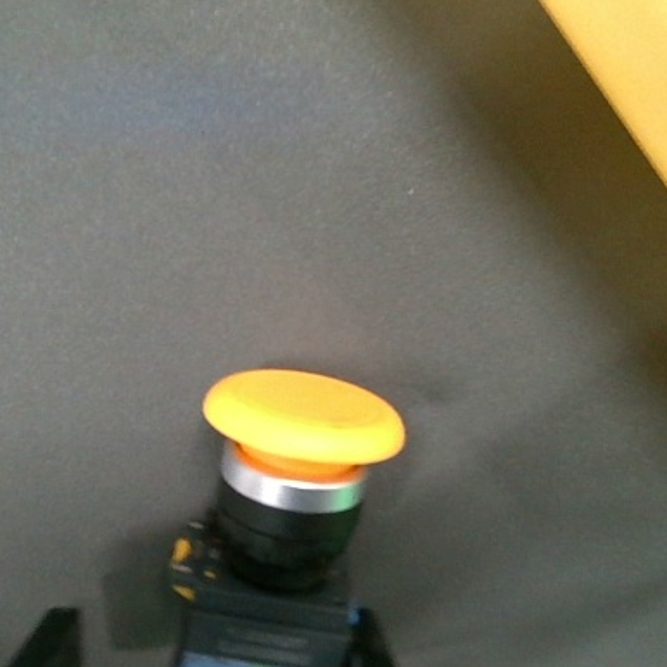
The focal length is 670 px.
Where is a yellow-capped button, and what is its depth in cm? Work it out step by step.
Location: (301, 422)
Opposite edges: (211, 423), (401, 423)
Apparent size = 401 − 211 = 190 px
True size ≈ 3.7 cm
Depth = focal length × true size ÷ apparent size = 670 × 3.7 ÷ 190 = 13.0 cm
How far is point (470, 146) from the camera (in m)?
0.134
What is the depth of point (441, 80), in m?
0.131
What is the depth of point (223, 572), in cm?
13.5
